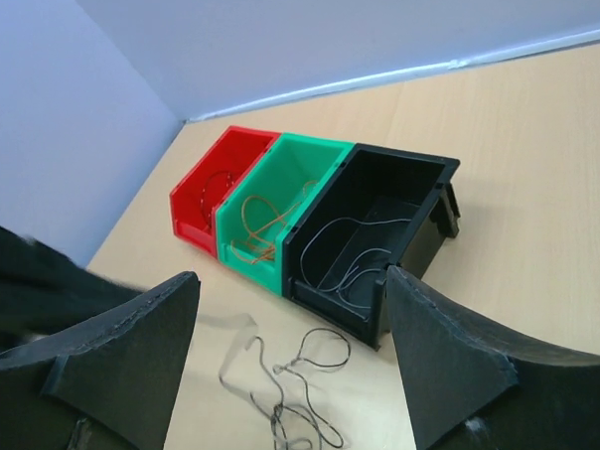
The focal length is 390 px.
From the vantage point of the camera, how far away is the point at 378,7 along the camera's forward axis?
0.56 m

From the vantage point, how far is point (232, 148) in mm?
585

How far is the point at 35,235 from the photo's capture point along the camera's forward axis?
68.1 cm

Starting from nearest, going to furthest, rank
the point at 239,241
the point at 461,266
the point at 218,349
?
the point at 461,266
the point at 218,349
the point at 239,241

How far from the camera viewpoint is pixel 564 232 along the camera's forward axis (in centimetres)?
34.3

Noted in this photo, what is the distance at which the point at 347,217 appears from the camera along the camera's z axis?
17.19 inches

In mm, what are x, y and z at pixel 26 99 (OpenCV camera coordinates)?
(-465, -213, 666)

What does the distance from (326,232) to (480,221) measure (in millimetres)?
156

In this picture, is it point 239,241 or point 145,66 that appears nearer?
point 239,241

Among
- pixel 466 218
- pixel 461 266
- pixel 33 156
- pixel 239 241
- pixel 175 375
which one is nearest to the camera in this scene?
pixel 175 375

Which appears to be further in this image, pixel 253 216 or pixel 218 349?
pixel 253 216

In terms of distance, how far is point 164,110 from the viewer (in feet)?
2.92

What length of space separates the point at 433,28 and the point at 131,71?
0.61m

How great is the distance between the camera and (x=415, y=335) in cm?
11.1

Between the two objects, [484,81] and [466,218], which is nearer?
[466,218]

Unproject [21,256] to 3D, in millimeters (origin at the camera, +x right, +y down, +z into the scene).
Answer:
(-156, 18, 219)

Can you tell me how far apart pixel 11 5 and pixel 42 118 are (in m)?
0.18

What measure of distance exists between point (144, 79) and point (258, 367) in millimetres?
705

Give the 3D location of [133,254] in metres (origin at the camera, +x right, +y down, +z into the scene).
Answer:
(-0.275, 0.049, 0.649)

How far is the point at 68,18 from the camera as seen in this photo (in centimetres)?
71.9

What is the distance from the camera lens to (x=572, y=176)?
0.37 metres

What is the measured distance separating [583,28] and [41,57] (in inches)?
32.74

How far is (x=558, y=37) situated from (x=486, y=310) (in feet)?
1.30
